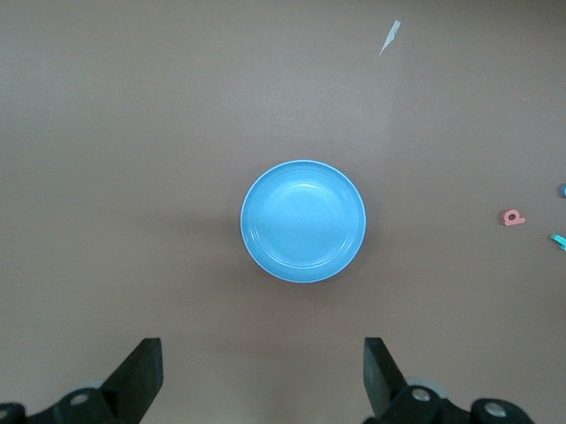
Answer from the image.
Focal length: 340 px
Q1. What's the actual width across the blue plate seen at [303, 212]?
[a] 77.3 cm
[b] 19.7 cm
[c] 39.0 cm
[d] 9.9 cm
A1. b

